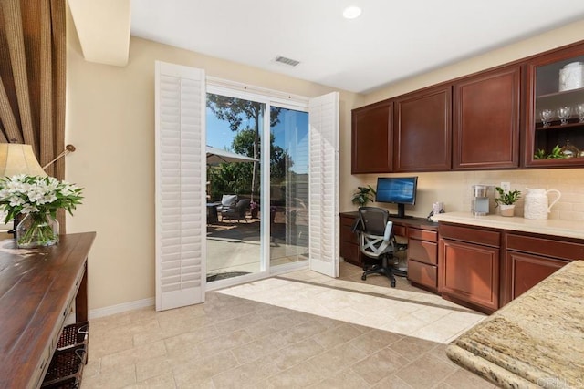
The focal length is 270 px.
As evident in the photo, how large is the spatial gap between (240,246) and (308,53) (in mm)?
2506

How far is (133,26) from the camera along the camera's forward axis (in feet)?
8.40

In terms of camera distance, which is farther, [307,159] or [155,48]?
[307,159]

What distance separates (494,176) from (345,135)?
81.7 inches

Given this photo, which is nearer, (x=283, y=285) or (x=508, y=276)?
(x=508, y=276)

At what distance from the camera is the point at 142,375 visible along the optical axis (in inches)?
71.6

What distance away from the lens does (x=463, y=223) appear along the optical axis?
278 centimetres

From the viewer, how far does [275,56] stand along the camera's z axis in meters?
3.17

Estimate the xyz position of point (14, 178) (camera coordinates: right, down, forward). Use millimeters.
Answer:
(-1475, -87, 1448)

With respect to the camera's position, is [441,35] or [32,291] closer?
[32,291]

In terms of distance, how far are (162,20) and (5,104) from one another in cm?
141

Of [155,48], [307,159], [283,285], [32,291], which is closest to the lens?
[32,291]

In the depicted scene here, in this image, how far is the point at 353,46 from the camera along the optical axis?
9.62 feet

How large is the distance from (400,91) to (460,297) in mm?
2829

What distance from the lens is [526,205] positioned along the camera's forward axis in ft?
8.71

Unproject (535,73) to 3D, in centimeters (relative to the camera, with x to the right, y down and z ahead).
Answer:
(221, -110, 248)

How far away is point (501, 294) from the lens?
250 centimetres

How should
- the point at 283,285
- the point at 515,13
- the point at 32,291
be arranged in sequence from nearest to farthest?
the point at 32,291 < the point at 515,13 < the point at 283,285

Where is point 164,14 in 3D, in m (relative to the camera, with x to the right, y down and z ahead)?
(-1.11, -1.57, 2.37)

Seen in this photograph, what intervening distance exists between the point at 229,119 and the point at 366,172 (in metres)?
2.15

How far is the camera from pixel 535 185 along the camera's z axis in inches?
110

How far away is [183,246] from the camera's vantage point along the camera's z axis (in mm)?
2801

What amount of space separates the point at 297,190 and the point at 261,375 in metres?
2.56
